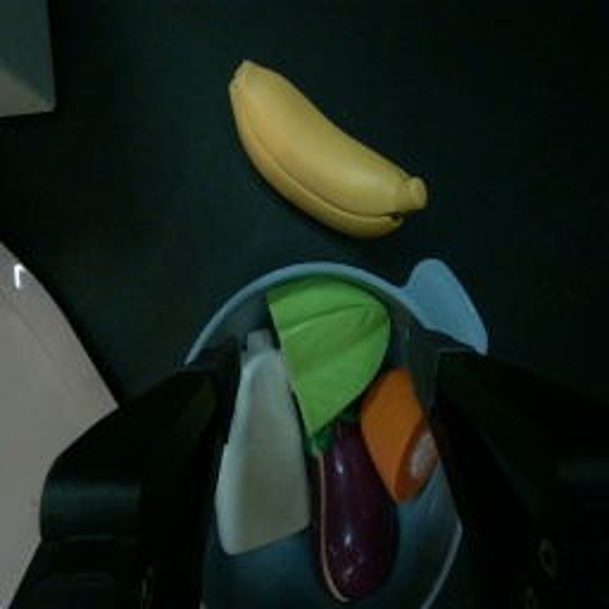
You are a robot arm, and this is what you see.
What distance separates the point at (51,324) from the point at (543,346)? Report lengths in inches. Leave out the unit.
11.4
Roughly how far is the point at (63,396) from the point at (146,281) in the actual scene? Report lengths in inches. Leave out the unit.
2.5
I want to know how far the point at (65,343) is from the camera. Report lengths in inches. Leave out the unit.
7.9
Find the depth of the point at (51,324). Report lengths in inches. Leave out the unit.
7.9
What depth does the camera see the point at (146,281) at? Report lengths in inches. Leave out the unit.
8.4
